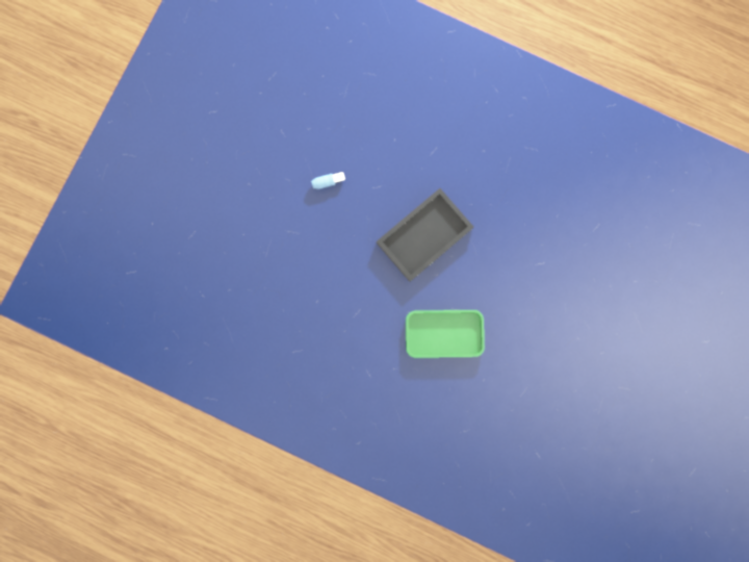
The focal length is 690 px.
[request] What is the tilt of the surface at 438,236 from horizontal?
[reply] 0°.
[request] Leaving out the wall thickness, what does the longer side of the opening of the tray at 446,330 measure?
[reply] 8.2 centimeters.
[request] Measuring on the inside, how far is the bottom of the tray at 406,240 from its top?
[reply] 0.8 centimeters.
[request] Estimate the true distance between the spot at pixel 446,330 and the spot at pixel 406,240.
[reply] 11.1 centimeters.
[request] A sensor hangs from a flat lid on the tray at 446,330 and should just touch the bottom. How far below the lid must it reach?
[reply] 0.8 centimeters.
